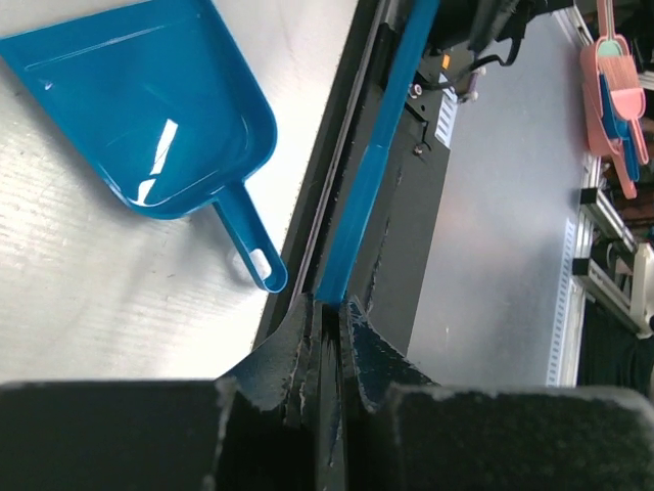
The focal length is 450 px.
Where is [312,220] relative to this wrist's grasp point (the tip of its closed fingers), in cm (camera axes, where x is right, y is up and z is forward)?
(-1.5, 4.0, 19.7)

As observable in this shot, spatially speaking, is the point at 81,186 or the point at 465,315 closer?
the point at 81,186

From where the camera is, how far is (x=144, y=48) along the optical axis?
0.851 feet

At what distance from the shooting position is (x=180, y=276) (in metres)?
0.269

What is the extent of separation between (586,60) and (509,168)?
0.342 metres

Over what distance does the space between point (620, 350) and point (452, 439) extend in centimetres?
106.1

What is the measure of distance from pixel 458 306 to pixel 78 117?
38.5cm

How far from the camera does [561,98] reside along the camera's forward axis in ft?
2.264

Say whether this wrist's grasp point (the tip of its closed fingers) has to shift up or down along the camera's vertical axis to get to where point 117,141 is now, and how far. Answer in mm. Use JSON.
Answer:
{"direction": "up", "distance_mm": 77}

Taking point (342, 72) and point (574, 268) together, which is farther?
point (574, 268)

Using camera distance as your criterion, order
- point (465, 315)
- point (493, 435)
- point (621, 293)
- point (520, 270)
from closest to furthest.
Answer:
point (493, 435), point (465, 315), point (520, 270), point (621, 293)

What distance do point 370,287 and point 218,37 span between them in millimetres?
222

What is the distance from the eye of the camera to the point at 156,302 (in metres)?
0.259

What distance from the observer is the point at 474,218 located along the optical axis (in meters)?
0.502

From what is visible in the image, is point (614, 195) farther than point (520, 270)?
Yes

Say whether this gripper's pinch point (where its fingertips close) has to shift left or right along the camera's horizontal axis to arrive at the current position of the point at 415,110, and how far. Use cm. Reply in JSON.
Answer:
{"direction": "right", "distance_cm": 8.1}

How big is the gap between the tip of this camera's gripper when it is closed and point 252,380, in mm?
74

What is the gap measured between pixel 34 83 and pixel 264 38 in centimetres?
15.4

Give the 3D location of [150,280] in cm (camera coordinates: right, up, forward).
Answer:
(-10.0, -2.0, 25.7)

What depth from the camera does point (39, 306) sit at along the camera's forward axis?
0.221m

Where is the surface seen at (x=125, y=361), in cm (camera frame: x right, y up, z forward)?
(-11.0, -6.4, 24.6)

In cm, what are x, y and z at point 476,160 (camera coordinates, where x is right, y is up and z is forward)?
(17.4, 9.8, 50.8)

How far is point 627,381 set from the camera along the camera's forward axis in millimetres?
885

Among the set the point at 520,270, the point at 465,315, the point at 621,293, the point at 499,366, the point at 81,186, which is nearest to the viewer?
the point at 81,186

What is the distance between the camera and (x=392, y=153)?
40.7cm

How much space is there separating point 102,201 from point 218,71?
0.112 m

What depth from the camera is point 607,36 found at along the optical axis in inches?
29.01
